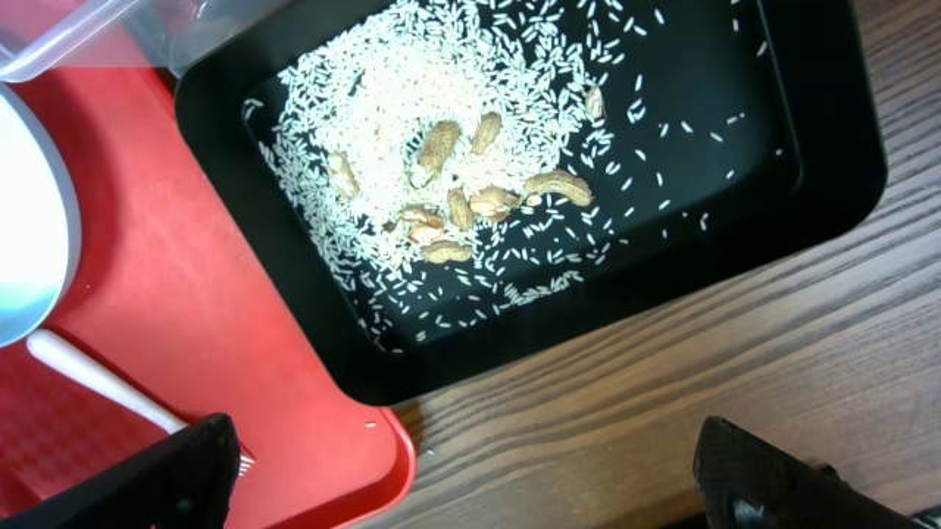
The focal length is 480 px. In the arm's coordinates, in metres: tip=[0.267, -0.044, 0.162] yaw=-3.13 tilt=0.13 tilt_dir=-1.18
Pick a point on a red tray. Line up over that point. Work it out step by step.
Red tray: pixel (171, 310)
Where the gripper would land: (483, 234)
Error right in the image: about -0.188 m
Error up in the image: about -0.053 m
Image right, in the arm's axes = (cos(yaw), sin(yaw)) = (cos(-3.13), sin(-3.13)) = (-1.000, -0.012)
Image up, in the arm's axes = (-sin(yaw), cos(yaw)) = (0.012, -1.000)
Move = error right * image right + error up * image up = -0.188 * (-1.000, -0.012) + (-0.053) * (0.012, -1.000) = (0.187, 0.055) m
New position = tip + move = (0.267, -0.044) + (0.187, 0.055) = (0.454, 0.011) m
Length of the move = sqrt(0.187^2 + 0.055^2) = 0.195 m
Lined up before the move (within 0.02 m)? 0.195 >= 0.02, so no
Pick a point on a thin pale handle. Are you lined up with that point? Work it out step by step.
Thin pale handle: pixel (53, 351)
Where the gripper would land: (483, 234)
Error right in the image: about -0.266 m
Error up in the image: about -0.081 m
Image right, in the arm's axes = (cos(yaw), sin(yaw)) = (cos(-3.13), sin(-3.13)) = (-1.000, -0.012)
Image up, in the arm's axes = (-sin(yaw), cos(yaw)) = (0.012, -1.000)
Move = error right * image right + error up * image up = -0.266 * (-1.000, -0.012) + (-0.081) * (0.012, -1.000) = (0.265, 0.084) m
New position = tip + move = (0.267, -0.044) + (0.265, 0.084) = (0.532, 0.040) m
Length of the move = sqrt(0.265^2 + 0.084^2) = 0.278 m
Lined up (within 0.02 m)? 0.278 >= 0.02, so no
